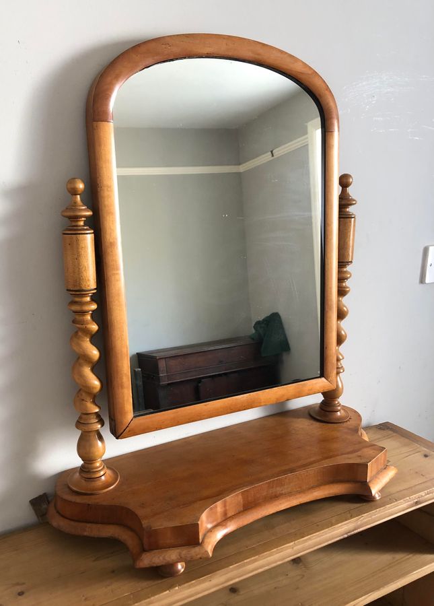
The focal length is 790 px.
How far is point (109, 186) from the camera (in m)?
1.248
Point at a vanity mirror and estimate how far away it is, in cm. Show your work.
Position in the image: (211, 297)
Edge pixels: (203, 555), (219, 38)
Size in the image = √((219 - 203)² + (555 - 38)²) = 517 px
Physical size ≈ 88.3 cm
Depth = focal length × physical size / size in the image = 790 × 88.3 / 517 = 134.9 cm
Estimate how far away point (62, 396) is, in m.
1.337
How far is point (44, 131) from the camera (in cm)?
126.4
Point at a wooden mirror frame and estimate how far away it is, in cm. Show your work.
Position in the image: (113, 229)
Edge pixels: (187, 421), (200, 34)
Size in the image = √((200 - 187)² + (421 - 34)²) = 387 px
Physical size ≈ 63.5 cm
Depth = focal length × physical size / size in the image = 790 × 63.5 / 387 = 129.6 cm
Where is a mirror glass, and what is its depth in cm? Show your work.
Position in the image: (219, 230)
Edge pixels: (216, 60), (221, 397)
Size in the image = √((221 - 216)² + (397 - 60)²) = 337 px
Physical size ≈ 58.4 cm
Depth = focal length × physical size / size in the image = 790 × 58.4 / 337 = 136.9 cm
